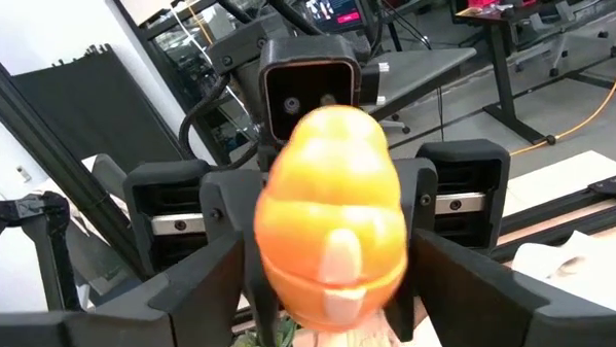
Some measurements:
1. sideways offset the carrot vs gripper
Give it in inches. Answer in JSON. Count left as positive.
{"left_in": 0.1}
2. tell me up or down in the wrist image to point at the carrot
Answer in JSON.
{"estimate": "up"}
